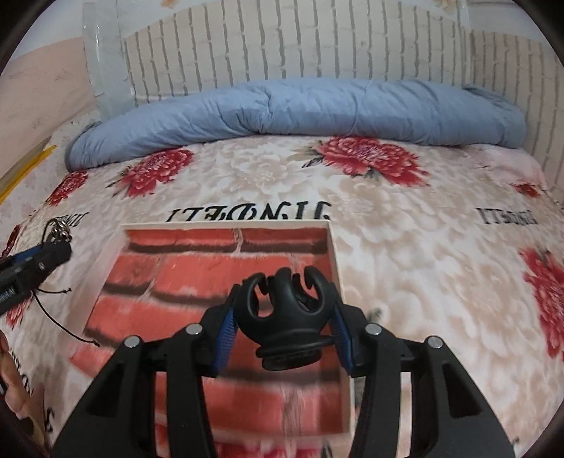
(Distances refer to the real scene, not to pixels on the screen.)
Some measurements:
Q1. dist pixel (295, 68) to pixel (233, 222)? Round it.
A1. 34 inches

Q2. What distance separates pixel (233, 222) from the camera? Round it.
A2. 11 inches

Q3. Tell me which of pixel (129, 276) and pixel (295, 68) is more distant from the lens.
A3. Pixel (295, 68)

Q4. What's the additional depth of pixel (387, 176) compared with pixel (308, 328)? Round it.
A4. 12 inches

